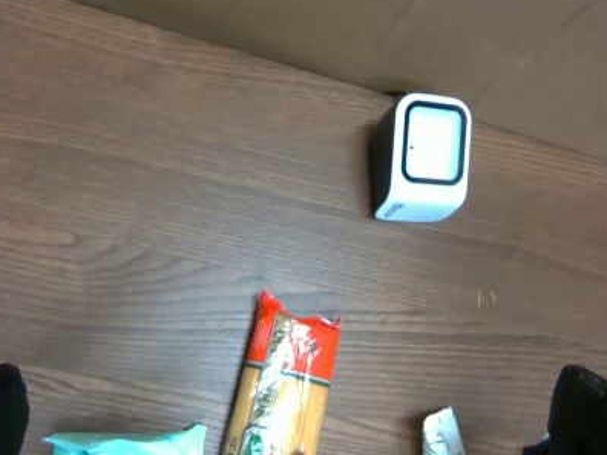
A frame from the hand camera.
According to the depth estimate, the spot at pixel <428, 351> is 542 mm from the camera.
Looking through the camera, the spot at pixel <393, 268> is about 557 mm away.
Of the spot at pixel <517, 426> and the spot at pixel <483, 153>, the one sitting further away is the spot at pixel <483, 153>.
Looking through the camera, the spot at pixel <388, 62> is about 567 mm away.
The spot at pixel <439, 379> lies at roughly 537 mm from the camera.
